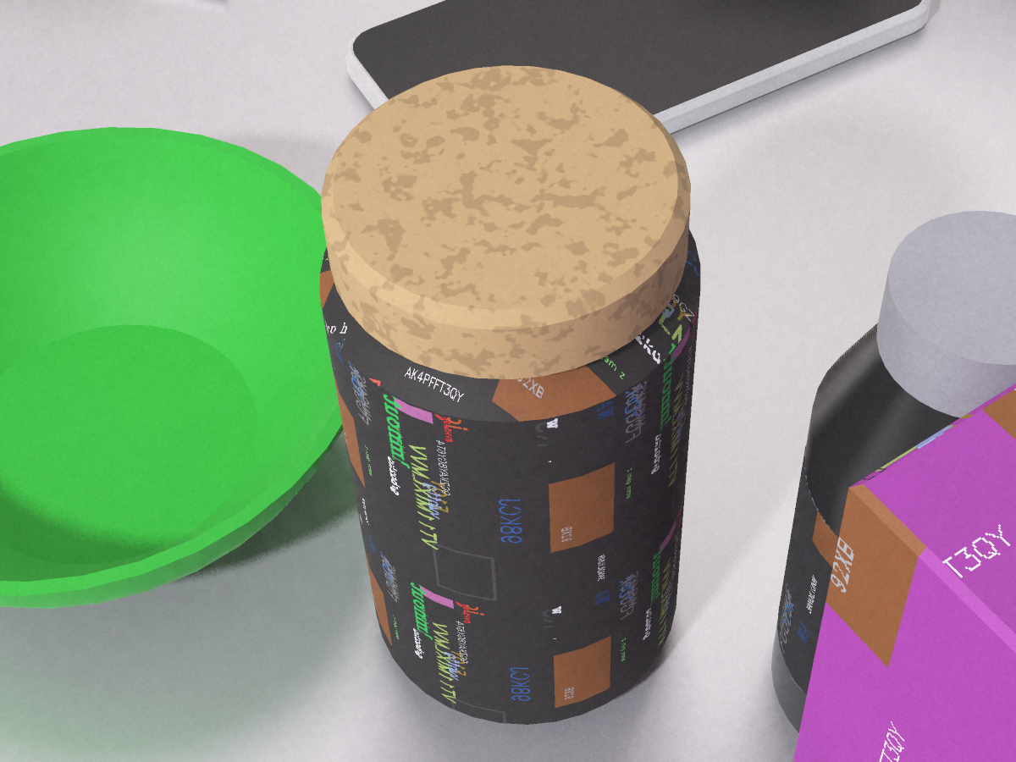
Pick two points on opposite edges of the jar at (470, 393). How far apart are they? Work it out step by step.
Actual size ≈ 5.7 cm
Endpoints: (336, 391), (691, 398)
Size in the image = √((691 − 336)² + (398 − 391)²) = 355 px
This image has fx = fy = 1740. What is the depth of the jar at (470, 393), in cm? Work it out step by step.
Depth = focal length × actual size / size in the image = 1740 × 5.7 / 355 = 27.9 cm
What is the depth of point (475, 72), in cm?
27.4
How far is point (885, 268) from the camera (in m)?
0.406
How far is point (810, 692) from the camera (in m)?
0.178
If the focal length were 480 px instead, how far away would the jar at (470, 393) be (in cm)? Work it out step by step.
Depth = focal length × actual size / size in the image = 480 × 5.7 / 355 = 7.7 cm
